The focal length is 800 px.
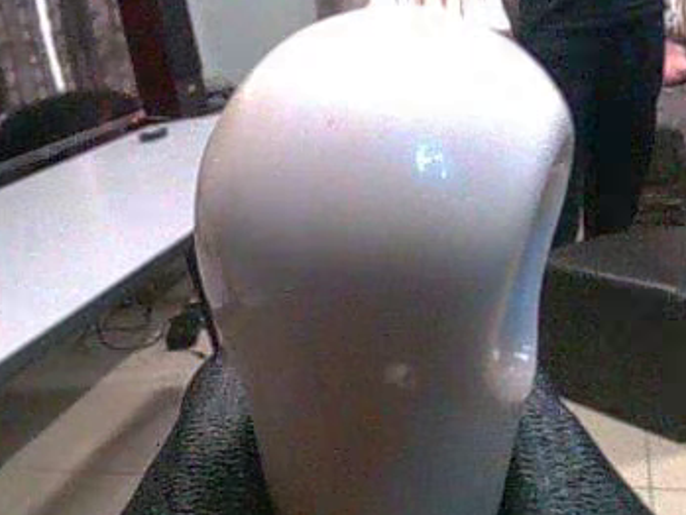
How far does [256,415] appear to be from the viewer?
0.196ft

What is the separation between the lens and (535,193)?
64mm

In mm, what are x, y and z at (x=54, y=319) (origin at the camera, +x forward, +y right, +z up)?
(642, -237, -51)

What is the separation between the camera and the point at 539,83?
69 millimetres

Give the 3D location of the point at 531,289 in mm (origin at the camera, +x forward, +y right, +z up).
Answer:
(63, 15, -3)

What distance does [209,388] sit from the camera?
2.88 inches

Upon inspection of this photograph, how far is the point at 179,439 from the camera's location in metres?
0.069

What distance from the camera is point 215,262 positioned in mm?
61

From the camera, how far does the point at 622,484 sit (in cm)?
6.9

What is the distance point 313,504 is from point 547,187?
3.1cm

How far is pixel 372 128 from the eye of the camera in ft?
0.201

